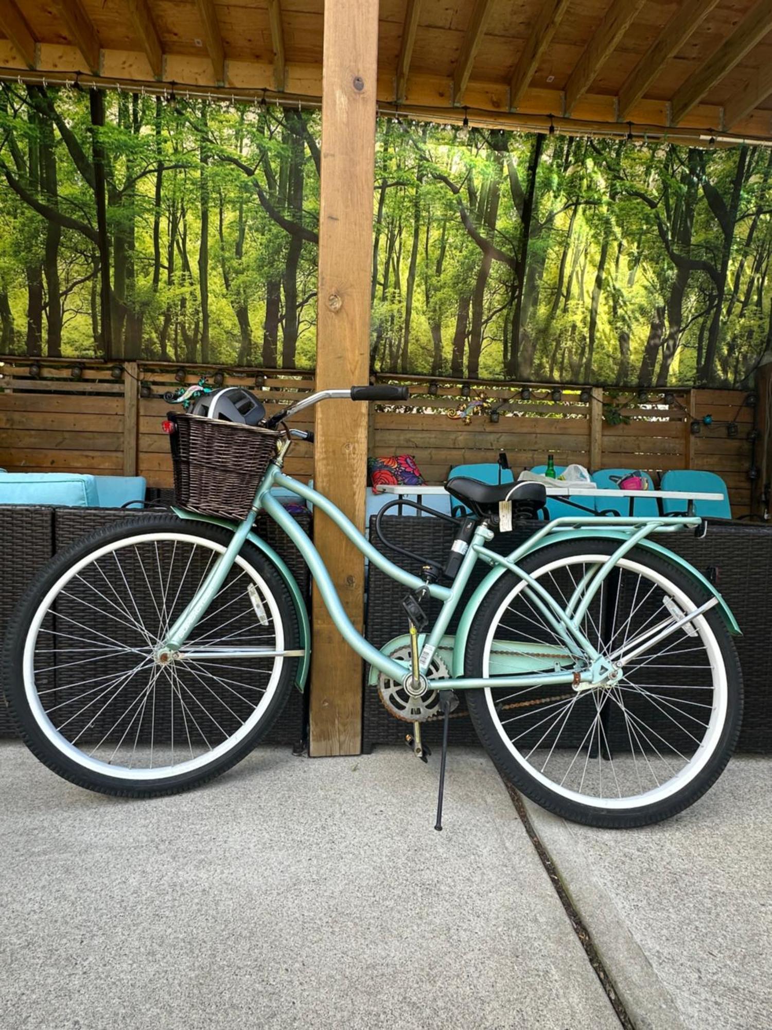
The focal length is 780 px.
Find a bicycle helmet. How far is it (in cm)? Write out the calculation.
Position in the image: (230, 406)
Endpoints: (195, 401), (264, 410)
Size in pixels = sqrt((264 - 195)^2 + (410 - 401)^2) = 70 px
Real size ≈ 16.5 cm
Distance from the camera = focal length * real size / size in pixels = 780 * 16.5 / 70 = 183.9 cm
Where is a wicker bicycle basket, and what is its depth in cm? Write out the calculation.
Position in the image: (218, 463)
Endpoints: (171, 444), (259, 481)
Size in pixels = sqrt((259 - 171)^2 + (481 - 444)^2) = 95 px
Real size ≈ 22.6 cm
Distance from the camera = focal length * real size / size in pixels = 780 * 22.6 / 95 = 185.6 cm
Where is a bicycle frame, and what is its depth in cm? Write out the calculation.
Position in the image: (445, 594)
Endpoints: (211, 569), (730, 615)
Size in pixels = sqrt((730 - 211)^2 + (615 - 569)^2) = 521 px
Real size ≈ 126.1 cm
Distance from the camera = focal length * real size / size in pixels = 780 * 126.1 / 521 = 188.8 cm
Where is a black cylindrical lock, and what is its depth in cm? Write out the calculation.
Position in the image: (460, 547)
Endpoints: (448, 578), (471, 518)
Size in pixels = sqrt((471 - 448)^2 + (578 - 518)^2) = 64 px
Real size ≈ 15.6 cm
Distance from the camera = focal length * real size / size in pixels = 780 * 15.6 / 64 = 190.1 cm
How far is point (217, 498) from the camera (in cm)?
183.9
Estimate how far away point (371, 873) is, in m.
1.599
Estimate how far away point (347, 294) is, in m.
2.107
